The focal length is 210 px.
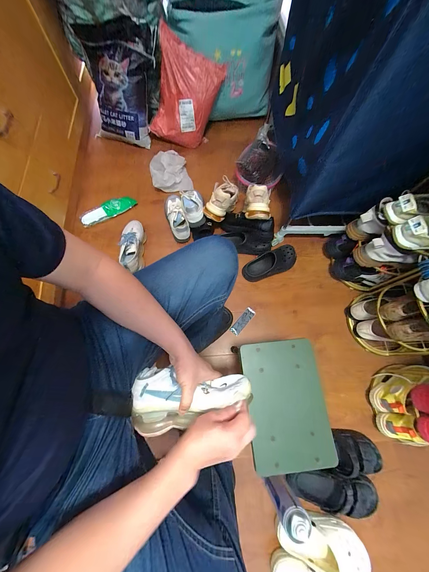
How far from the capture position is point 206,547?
0.333 m

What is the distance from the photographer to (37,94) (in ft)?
2.489

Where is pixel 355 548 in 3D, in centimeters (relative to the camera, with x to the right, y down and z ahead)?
(40.1, 74.6, 60.2)

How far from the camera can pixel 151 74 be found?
1022 mm

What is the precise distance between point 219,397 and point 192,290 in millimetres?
227

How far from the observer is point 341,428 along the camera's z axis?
2.482 feet

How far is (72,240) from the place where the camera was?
343mm

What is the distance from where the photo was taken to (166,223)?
40.41 inches

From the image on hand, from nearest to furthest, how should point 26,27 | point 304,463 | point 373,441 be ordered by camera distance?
point 304,463 < point 373,441 < point 26,27

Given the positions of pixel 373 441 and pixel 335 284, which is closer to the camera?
pixel 373 441

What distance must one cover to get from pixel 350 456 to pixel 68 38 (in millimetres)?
1997

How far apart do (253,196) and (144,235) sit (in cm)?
51.4

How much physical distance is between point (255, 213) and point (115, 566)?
2.888 feet

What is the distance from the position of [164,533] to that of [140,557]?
0.039 metres

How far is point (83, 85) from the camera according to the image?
1.101 m

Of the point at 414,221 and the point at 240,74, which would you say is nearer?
the point at 414,221

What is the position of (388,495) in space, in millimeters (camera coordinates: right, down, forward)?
(572, 690, 696)

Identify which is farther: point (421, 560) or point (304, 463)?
point (421, 560)

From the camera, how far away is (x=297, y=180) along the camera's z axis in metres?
0.745

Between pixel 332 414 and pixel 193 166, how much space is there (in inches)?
53.79

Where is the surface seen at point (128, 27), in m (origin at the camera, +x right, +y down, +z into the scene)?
(-0.349, -1.052, 0.859)

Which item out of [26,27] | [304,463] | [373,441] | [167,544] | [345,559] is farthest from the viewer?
[26,27]

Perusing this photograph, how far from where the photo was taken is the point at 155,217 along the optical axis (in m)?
1.048
